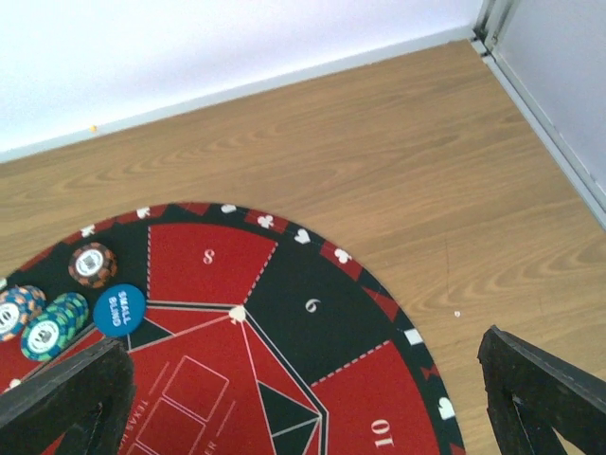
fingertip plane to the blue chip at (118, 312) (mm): 197
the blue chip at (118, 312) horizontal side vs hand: left
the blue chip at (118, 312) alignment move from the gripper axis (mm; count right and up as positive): (-170, -145)
